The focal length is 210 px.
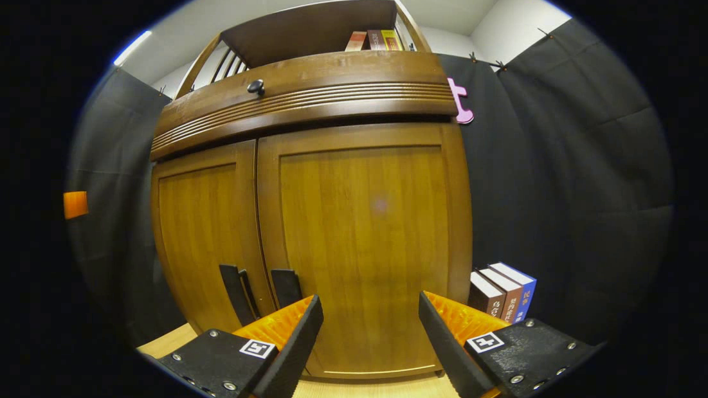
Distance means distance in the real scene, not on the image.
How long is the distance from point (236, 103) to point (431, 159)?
0.303m

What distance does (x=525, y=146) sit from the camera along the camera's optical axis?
701 millimetres

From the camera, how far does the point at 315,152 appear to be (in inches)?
10.01

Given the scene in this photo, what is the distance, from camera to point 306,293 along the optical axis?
0.256 meters

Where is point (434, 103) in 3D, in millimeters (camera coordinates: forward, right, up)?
(236, 108, 148)

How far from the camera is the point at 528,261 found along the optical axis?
0.664 meters

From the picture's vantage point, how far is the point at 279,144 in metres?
0.255

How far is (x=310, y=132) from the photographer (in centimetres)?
25.2

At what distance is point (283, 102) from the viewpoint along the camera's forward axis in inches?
9.66

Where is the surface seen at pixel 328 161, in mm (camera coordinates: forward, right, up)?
(254, -32, 53)

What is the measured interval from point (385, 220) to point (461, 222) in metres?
0.103

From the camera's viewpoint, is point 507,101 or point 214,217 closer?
point 214,217

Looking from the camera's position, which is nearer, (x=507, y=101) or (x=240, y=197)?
(x=240, y=197)

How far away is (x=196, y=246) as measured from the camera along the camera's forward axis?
0.266m

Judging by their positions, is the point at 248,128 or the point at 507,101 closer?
the point at 248,128

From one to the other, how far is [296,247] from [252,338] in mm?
180

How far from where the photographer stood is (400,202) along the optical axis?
24.9 cm

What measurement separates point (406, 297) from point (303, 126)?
299mm

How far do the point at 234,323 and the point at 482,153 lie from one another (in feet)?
3.349

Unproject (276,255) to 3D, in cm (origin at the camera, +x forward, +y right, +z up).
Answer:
(25.6, -10.5, -8.6)

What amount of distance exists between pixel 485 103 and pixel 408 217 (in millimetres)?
922
